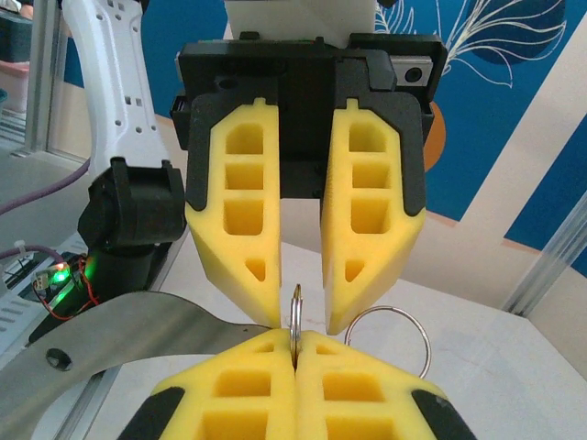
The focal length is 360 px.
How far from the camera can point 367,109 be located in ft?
0.368

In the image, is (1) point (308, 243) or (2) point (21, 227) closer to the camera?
(2) point (21, 227)

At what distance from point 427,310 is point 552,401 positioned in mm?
205

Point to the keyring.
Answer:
[295,302]

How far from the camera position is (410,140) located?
0.107 metres

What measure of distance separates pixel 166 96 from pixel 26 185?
25.0 centimetres

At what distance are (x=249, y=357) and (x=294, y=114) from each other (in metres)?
0.091

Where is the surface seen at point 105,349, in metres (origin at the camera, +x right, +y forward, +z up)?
(-0.057, 0.109, -0.040)

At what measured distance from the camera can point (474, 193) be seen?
696 millimetres

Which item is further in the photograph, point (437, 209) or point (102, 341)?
point (437, 209)

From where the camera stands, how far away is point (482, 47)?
1.923 ft

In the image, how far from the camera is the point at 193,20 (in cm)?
55.7

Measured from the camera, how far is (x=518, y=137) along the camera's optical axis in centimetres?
65.1

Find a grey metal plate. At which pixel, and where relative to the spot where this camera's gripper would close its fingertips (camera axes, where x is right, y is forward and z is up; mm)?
[119, 330], offset (-54, 16, 0)

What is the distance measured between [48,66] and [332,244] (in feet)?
2.205

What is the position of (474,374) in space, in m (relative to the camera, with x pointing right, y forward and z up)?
(0.258, 0.503, -0.217)

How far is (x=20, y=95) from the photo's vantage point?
2.011 ft

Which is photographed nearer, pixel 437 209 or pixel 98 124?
pixel 98 124

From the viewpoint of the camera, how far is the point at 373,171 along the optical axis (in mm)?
106
